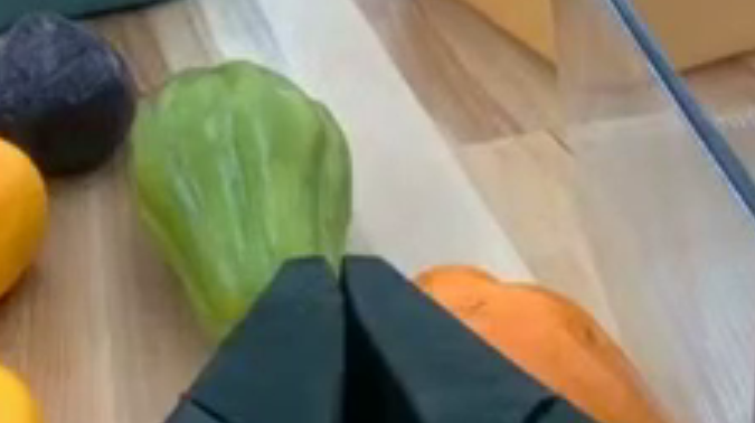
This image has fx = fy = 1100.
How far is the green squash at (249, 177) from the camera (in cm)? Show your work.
Actual size ≈ 6.5 cm
Endpoints: (153, 233), (337, 128)
Size in pixels = √((337 - 153)² + (233 - 128)²) = 212 px
Depth = focal length × actual size / size in pixels = 1100 × 6.5 / 212 = 33.7 cm
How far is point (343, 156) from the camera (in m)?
0.34
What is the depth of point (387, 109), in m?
0.44
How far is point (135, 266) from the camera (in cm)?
36.6
